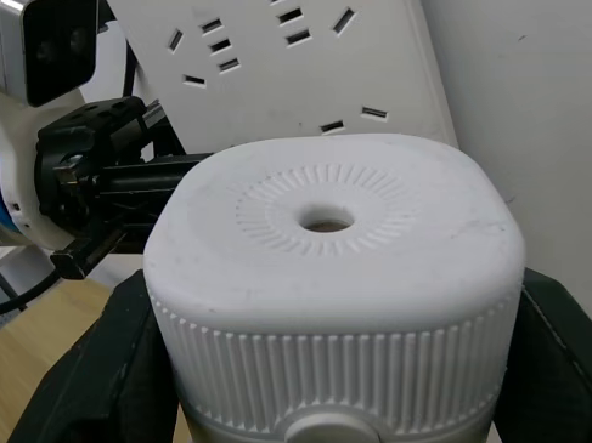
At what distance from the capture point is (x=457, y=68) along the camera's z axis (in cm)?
15.4

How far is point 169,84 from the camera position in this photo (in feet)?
0.497

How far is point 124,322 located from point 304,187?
38 mm

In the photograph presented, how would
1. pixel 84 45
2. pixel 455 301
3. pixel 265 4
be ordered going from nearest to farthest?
1. pixel 455 301
2. pixel 265 4
3. pixel 84 45

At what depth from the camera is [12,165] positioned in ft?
0.561

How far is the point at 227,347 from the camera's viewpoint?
0.204 feet

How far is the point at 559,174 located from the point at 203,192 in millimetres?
128

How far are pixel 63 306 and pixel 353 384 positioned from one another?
53.3 centimetres

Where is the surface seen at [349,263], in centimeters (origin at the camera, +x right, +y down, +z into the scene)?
(0.7, 0.6, 6.5)

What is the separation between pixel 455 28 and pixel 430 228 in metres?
0.103

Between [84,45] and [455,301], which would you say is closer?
[455,301]

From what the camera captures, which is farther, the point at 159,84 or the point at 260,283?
the point at 159,84

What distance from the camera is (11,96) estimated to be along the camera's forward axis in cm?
16.0

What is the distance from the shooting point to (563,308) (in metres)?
0.072

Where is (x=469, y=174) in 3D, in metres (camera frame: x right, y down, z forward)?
(0.030, -0.008, 0.083)

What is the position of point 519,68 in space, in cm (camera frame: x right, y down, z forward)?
(6.9, -4.7, 14.6)

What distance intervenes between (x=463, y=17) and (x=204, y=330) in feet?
0.426

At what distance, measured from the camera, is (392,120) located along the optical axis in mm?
147

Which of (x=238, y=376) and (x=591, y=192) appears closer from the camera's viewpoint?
(x=238, y=376)

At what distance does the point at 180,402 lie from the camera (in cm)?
7.6

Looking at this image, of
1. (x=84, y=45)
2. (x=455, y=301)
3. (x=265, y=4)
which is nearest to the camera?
(x=455, y=301)

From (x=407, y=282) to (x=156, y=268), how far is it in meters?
0.035

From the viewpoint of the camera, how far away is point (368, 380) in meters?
0.062
